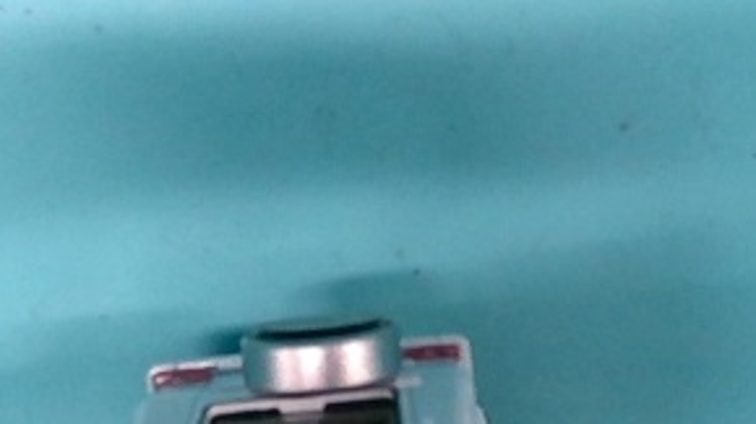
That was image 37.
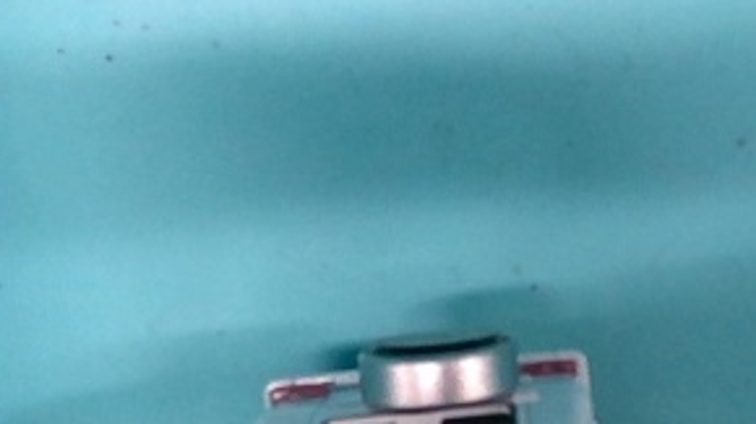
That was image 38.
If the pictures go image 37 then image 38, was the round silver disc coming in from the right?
no
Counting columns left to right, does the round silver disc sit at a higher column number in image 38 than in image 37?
yes
